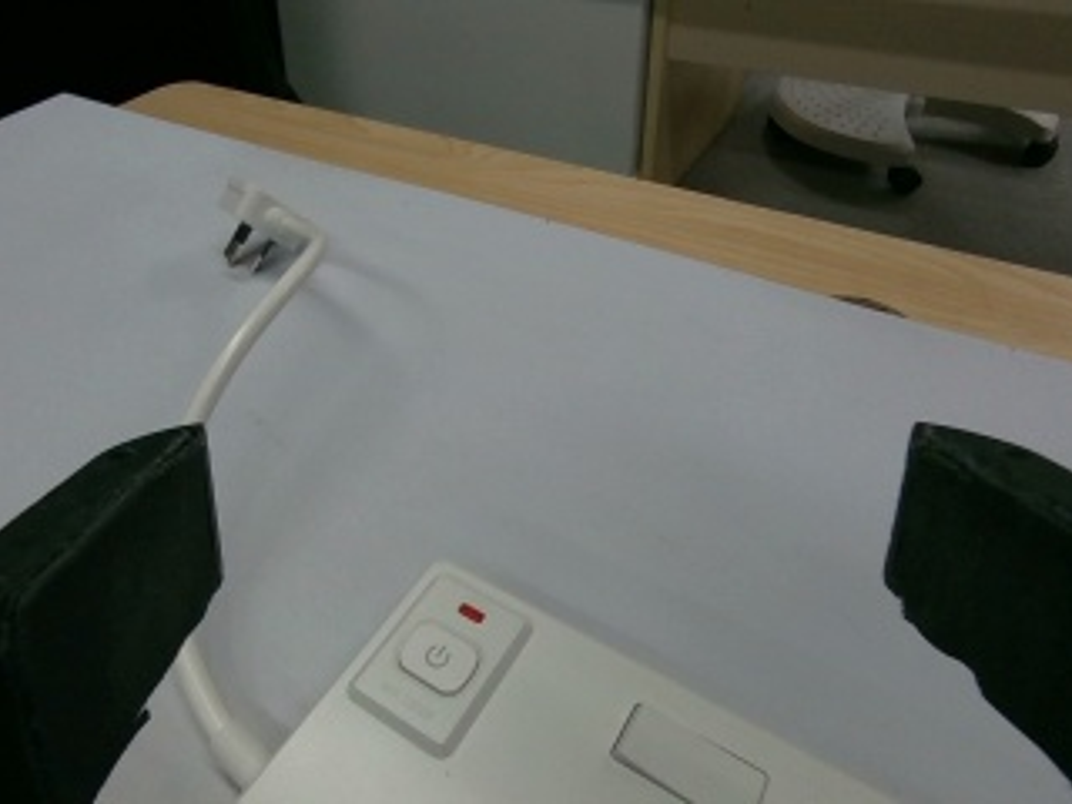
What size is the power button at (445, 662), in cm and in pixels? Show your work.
True size ≈ 1.8 cm
Edge pixels: (407, 637), (468, 678)
Apparent size = √((468 − 407)² + (678 − 637)²) = 73 px
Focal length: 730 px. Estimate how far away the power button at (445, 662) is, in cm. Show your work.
Depth = focal length × true size ÷ apparent size = 730 × 1.8 ÷ 73 = 18.0 cm
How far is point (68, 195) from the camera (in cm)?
40.6
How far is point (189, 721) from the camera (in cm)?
18.8
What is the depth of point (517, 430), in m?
0.256
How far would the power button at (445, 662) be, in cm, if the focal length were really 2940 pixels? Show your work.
Depth = focal length × true size ÷ apparent size = 2940 × 1.8 ÷ 73 = 72.5 cm
